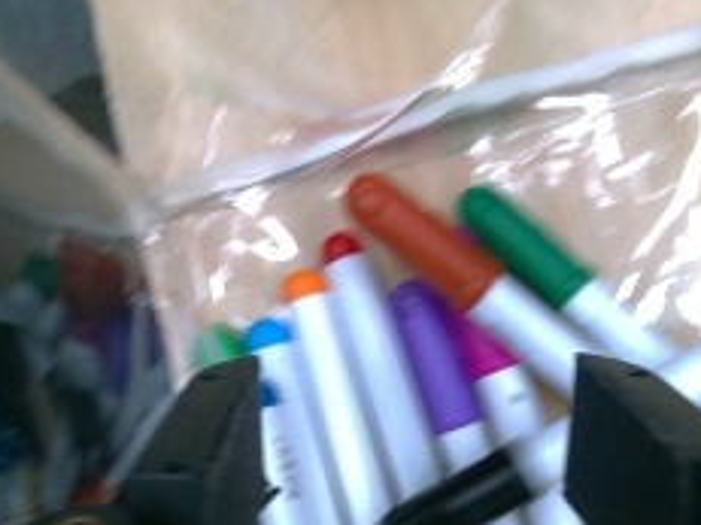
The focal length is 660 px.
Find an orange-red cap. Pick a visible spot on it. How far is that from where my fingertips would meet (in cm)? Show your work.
Where the fingertips would meet: pixel (412, 396), depth ≈ 11.2 cm
Orange-red cap: pixel (453, 262), depth ≈ 18.5 cm
Ahead = object depth - fingertip depth = 18.5 - 11.2 = 7.3 cm
Right of the fingertips ≈ 1.7 cm
Down from the fingertips ≈ -3.3 cm
Straight-line distance = √(ahead² + right² + down²) = √(7.3² + 1.7² + (-3.3)²) = 8.2 cm
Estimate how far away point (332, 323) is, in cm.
19.9
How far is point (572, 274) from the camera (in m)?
0.189
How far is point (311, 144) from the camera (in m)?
0.215
